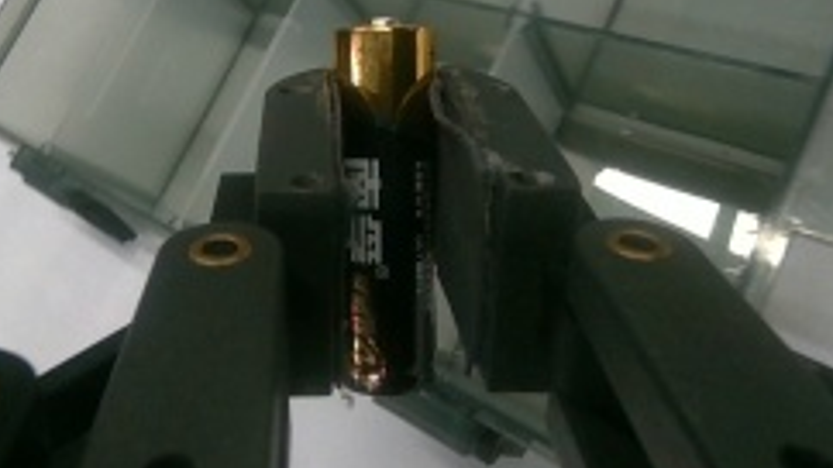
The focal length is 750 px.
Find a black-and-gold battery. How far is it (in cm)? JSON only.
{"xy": [383, 49], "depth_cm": 9.5}
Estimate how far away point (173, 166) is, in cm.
21.1
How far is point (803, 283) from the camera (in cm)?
13.5
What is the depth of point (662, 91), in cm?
13.6
